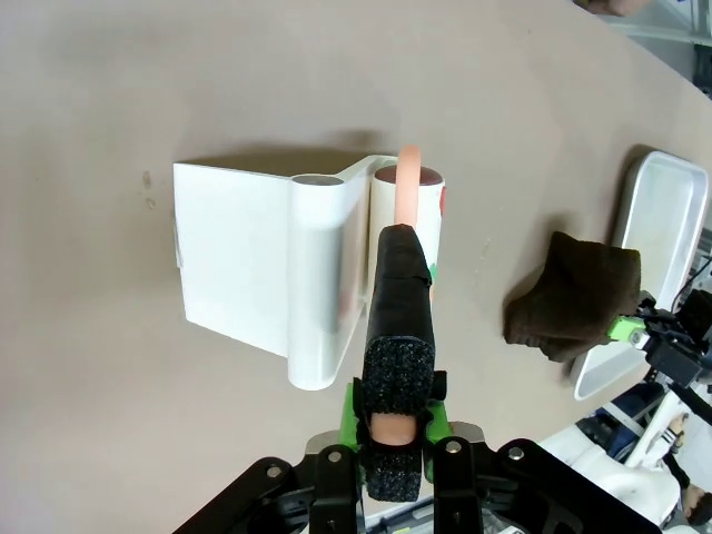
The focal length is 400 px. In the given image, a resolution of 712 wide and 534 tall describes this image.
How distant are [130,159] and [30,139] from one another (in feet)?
0.22

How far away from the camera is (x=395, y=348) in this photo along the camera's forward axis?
10.5cm

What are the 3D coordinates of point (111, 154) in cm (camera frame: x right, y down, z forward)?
(-13.8, -6.7, 19.3)

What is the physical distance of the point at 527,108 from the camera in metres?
0.30

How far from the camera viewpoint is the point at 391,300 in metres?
0.12

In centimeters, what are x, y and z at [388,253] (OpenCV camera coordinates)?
(1.3, -0.8, 15.2)

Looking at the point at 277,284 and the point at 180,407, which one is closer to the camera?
the point at 277,284

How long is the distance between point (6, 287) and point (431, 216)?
27.2cm

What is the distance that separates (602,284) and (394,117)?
0.24 metres

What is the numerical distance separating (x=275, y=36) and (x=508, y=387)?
44.2 centimetres

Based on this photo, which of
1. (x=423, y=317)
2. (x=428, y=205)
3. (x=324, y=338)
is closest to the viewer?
(x=423, y=317)

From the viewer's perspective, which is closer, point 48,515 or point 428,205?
point 428,205

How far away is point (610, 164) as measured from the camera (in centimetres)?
37.4

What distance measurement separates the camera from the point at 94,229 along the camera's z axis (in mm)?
204

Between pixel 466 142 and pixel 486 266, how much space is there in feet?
0.38

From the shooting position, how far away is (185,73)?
192 millimetres

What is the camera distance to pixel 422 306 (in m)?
0.12

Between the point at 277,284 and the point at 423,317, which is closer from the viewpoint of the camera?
the point at 423,317

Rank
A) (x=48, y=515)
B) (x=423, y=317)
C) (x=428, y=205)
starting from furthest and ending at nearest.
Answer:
(x=48, y=515)
(x=428, y=205)
(x=423, y=317)

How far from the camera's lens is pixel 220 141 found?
21.7 cm

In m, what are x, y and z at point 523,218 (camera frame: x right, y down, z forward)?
(0.153, -0.050, 0.346)

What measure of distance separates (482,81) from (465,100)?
2.2cm

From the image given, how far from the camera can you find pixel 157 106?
0.633 ft
